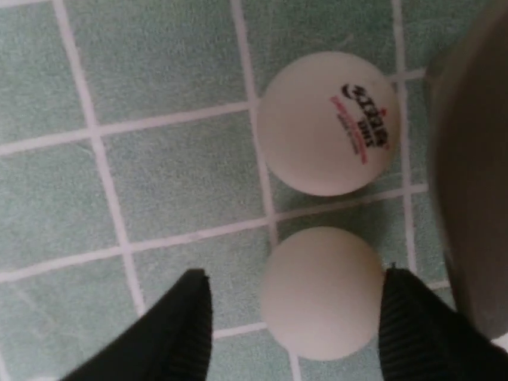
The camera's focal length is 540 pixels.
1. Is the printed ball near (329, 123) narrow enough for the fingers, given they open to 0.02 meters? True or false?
False.
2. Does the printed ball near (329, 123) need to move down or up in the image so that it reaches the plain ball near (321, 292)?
Down.
